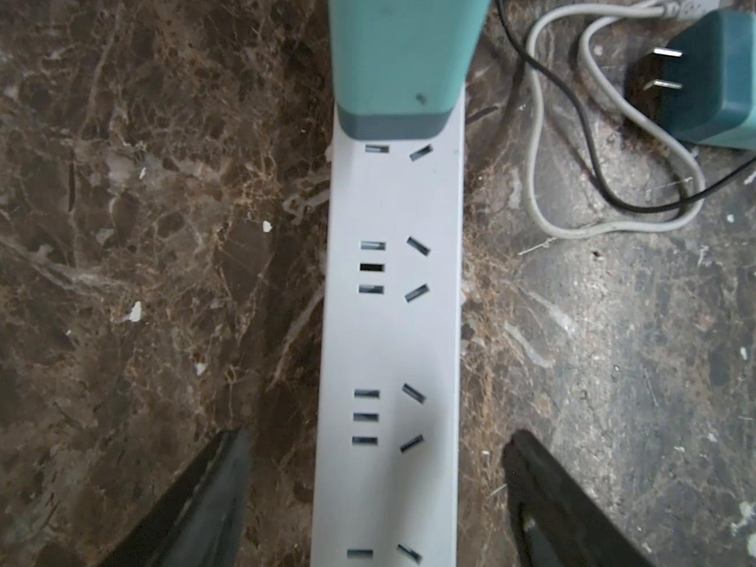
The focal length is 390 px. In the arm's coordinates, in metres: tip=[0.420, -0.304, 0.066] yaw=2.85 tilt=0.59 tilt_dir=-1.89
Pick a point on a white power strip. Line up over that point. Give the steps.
White power strip: at (388, 404)
Going straight down, the gripper lands at: (372, 418)
Offset right in the picture ≈ 0.005 m
Offset up in the picture ≈ 0.004 m
Picture right, in the arm's axes = (cos(yaw), sin(yaw)) = (cos(2.85), sin(2.85)) = (-0.958, 0.287)
Picture up, in the arm's axes = (-sin(yaw), cos(yaw)) = (-0.287, -0.958)
Move = offset right × picture right + offset up × picture up = 0.005 × (-0.958, 0.287) + 0.004 × (-0.287, -0.958) = (-0.006, -0.002) m
New position = tip + move = (0.420, -0.304) + (-0.006, -0.002) = (0.414, -0.306) m
Distance to move = √((-0.006)² + (-0.002)²) = 0.006 m
Already lined up (within 0.02 m)? 0.006 < 0.02, so yes
